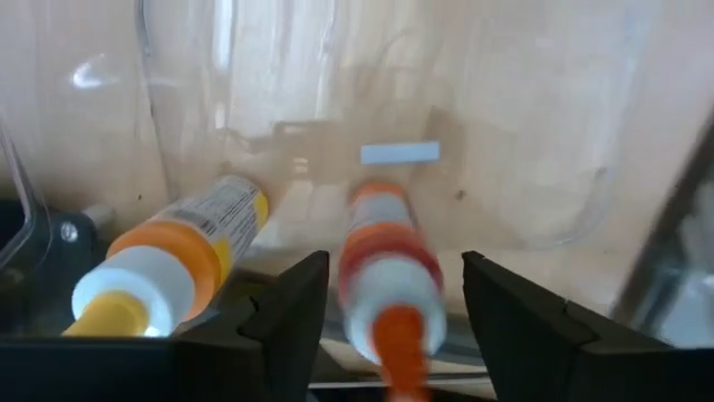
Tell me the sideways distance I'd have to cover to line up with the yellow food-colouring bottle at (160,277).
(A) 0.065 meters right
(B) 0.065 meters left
(B)
